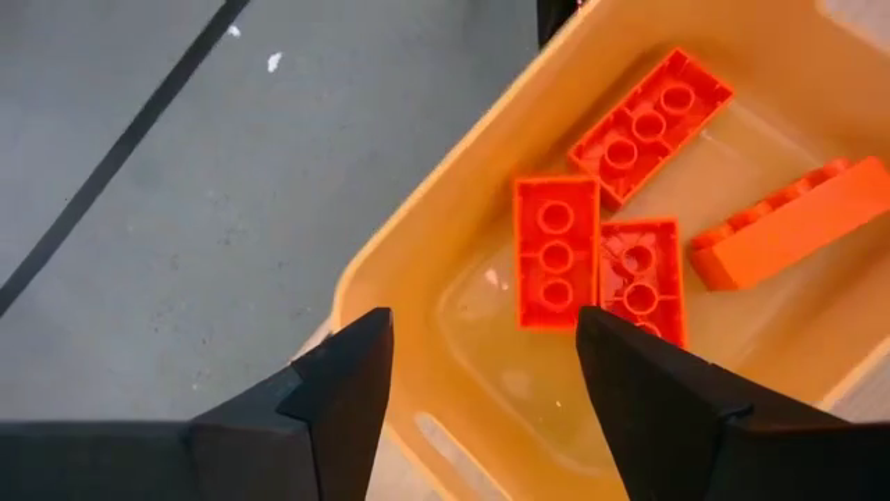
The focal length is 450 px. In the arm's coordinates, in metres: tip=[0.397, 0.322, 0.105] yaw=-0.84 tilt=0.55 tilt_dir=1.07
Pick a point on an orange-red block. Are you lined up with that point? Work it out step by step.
Orange-red block: pixel (836, 199)
Going straight down, the gripper lands at: (516, 332)
Gap right in the picture ~ 0.113 m
Gap up in the picture ~ 0.044 m
Picture right, in the arm's axes = (cos(yaw), sin(yaw)) = (cos(-0.84), sin(-0.84)) = (0.667, -0.745)
Picture up, in the arm's axes = (-sin(yaw), cos(yaw)) = (0.745, 0.667)
Move = gap right * picture right + gap up * picture up = 0.113 * (0.667, -0.745) + 0.044 * (0.745, 0.667) = (0.108, -0.055) m
New position = tip + move = (0.397, 0.322) + (0.108, -0.055) = (0.505, 0.267) m
Length of the move = sqrt(0.108**2 + (-0.055)**2) = 0.121 m
Lined up (within 0.02 m)? 0.121 >= 0.02, so no
